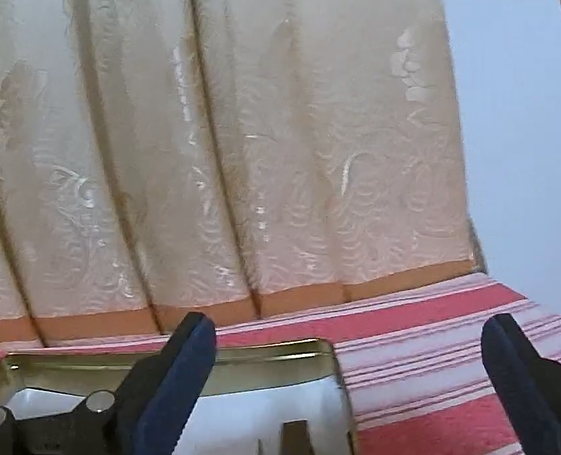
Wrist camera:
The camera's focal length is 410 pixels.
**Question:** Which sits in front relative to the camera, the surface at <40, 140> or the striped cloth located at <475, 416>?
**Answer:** the striped cloth located at <475, 416>

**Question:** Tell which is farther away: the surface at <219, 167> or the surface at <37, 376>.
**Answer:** the surface at <219, 167>

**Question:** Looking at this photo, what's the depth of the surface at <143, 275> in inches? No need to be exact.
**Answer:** 17 inches

